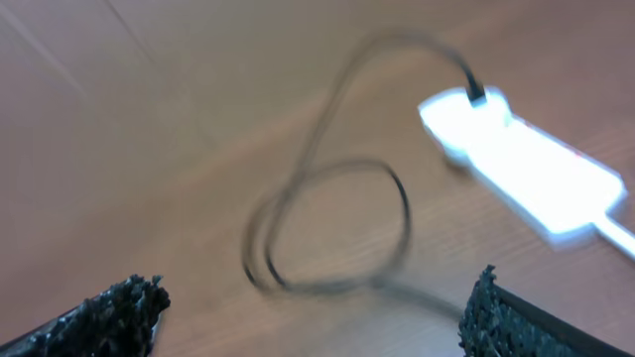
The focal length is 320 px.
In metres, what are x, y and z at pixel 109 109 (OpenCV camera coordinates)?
(-0.370, -0.122, 0.576)

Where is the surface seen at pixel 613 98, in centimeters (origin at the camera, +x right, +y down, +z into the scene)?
(28.6, -7.5, 30.5)

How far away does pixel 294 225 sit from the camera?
374 millimetres

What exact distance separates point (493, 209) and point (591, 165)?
7.5cm

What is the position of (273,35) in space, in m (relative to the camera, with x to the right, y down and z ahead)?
(-0.071, -0.244, 0.552)

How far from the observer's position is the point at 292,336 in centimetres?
27.5

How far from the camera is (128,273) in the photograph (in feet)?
1.493

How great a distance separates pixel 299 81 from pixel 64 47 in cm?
38.5

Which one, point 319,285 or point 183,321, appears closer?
point 319,285

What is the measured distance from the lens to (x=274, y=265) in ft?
1.126

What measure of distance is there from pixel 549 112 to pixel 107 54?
633 millimetres

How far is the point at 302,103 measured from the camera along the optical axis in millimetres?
605

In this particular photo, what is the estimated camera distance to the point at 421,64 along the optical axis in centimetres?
51.3

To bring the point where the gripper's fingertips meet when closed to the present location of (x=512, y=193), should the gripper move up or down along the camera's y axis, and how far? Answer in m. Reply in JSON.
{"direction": "up", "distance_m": 0.021}

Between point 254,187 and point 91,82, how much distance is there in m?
0.354

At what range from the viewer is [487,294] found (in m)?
0.085

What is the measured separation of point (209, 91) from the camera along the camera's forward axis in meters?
0.587

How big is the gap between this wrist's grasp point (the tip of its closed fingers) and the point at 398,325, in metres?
0.180

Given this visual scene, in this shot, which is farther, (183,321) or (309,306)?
(183,321)

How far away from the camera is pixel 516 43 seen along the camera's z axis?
44.2 centimetres

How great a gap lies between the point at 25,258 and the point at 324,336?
732 millimetres

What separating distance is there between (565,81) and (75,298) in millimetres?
696

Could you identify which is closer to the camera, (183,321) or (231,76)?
(183,321)

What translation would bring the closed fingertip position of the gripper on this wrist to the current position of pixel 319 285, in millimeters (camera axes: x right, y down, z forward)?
(5, 66, 206)

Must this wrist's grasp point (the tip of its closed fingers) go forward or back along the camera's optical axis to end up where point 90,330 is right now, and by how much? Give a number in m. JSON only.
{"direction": "back", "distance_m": 0.028}

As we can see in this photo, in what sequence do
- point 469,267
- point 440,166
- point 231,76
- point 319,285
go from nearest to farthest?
point 469,267 → point 319,285 → point 440,166 → point 231,76

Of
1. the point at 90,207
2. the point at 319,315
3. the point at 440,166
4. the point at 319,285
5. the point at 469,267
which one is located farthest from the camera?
the point at 90,207
